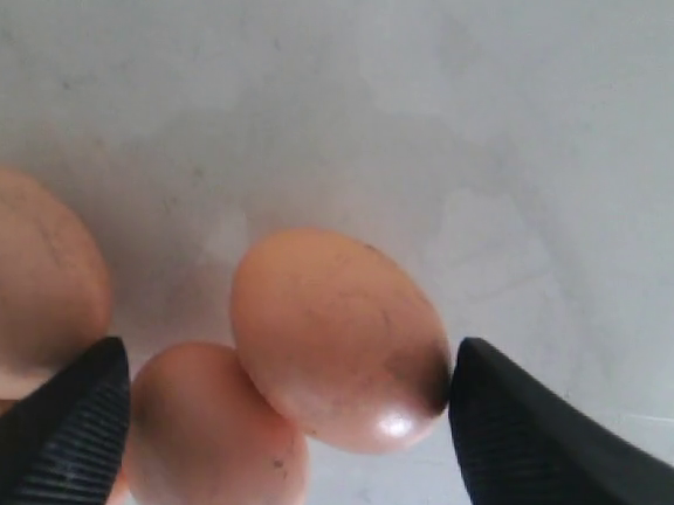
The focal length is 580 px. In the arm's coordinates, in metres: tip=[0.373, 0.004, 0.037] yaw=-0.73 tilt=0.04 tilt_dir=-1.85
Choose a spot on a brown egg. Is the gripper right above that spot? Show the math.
Brown egg: at (214, 461)
Going straight down, the gripper lands at: (295, 378)
Gap right in the image ≈ -0.016 m
Gap up in the image ≈ -0.013 m
Image right, in the arm's axes = (cos(yaw), sin(yaw)) = (cos(-0.73), sin(-0.73)) = (0.745, -0.667)
Image up, in the arm's axes = (-sin(yaw), cos(yaw)) = (0.667, 0.745)
Move = gap right × image right + gap up × image up = -0.016 × (0.745, -0.667) + (-0.013) × (0.667, 0.745) = (-0.021, 0.001) m
Target = tip + move = (0.373, 0.004) + (-0.021, 0.001) = (0.352, 0.005) m
Distance to move = √((-0.021)² + 0.001²) = 0.021 m
Lined up (within 0.02 m)? 0.021 ≥ 0.02, so no
